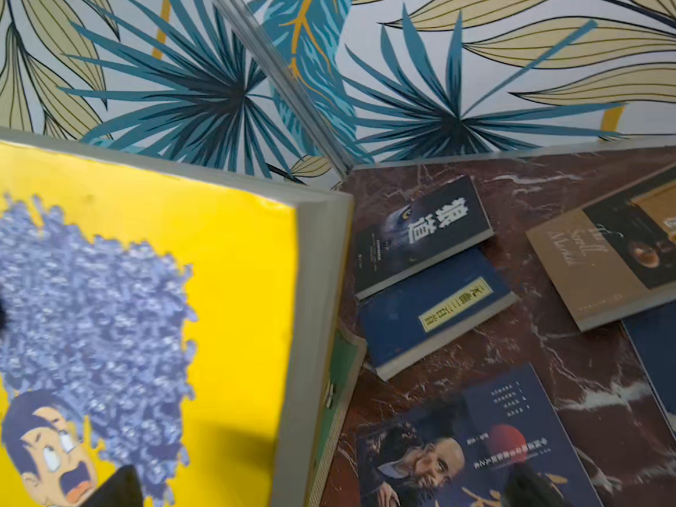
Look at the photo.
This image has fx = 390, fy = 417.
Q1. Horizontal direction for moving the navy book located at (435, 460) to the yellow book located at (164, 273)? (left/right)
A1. Left.

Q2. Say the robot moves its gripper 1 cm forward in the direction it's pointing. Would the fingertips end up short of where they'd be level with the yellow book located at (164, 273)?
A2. Yes.

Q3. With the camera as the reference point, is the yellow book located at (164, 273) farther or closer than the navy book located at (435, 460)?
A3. Closer.

